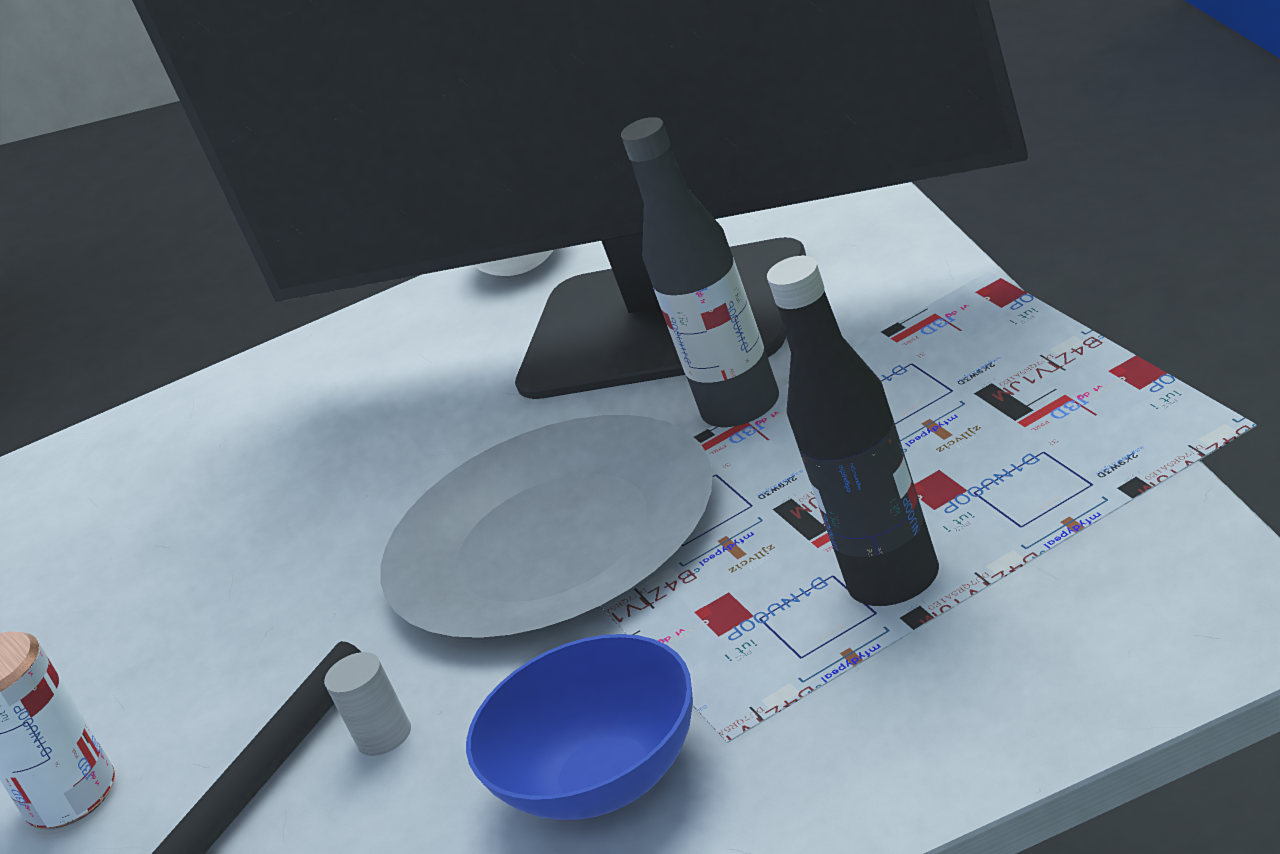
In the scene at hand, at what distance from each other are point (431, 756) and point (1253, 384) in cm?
157.9

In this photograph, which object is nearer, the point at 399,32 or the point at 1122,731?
the point at 1122,731

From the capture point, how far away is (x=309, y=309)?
3.705 meters

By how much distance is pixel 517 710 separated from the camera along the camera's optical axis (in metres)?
1.386

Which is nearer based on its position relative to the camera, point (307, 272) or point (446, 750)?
point (446, 750)

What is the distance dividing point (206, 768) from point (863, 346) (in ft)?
1.831

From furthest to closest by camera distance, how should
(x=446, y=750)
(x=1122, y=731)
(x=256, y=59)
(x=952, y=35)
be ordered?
(x=256, y=59) > (x=952, y=35) > (x=446, y=750) > (x=1122, y=731)

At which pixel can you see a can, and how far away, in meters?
[46, 740], 1.455 meters

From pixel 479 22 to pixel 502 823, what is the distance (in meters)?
0.614

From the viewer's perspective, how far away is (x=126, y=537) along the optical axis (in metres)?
1.777

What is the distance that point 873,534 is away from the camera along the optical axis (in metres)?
1.373

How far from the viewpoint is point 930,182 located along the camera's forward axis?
11.113ft

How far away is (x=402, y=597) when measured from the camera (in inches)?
61.13

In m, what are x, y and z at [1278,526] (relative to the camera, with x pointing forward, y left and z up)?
(2.492, -0.704, -0.110)

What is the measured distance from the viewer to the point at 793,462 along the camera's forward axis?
1566 millimetres

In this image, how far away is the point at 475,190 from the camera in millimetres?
1741

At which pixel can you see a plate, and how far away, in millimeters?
(546, 526), 1591 millimeters

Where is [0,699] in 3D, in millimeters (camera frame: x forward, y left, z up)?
(1430, 404, -172)

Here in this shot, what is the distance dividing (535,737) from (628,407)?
377mm
